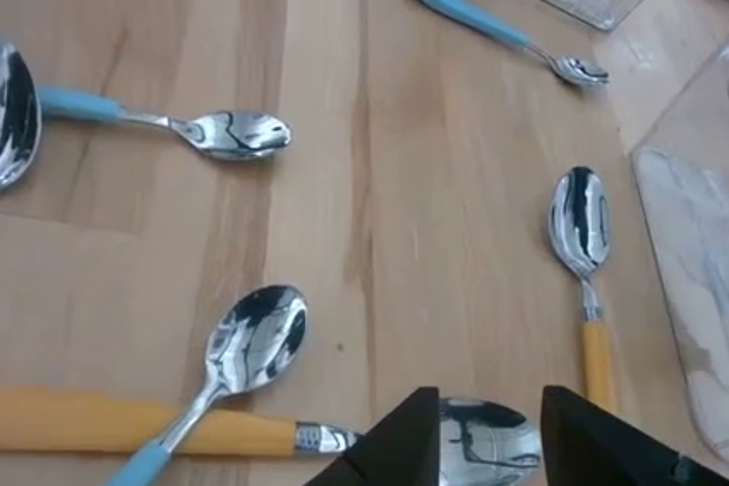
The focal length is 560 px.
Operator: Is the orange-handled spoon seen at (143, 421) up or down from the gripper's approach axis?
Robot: down
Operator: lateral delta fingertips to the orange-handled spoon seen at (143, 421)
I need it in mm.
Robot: left 106 mm
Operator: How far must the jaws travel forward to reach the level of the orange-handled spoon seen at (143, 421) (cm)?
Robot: 5.8 cm
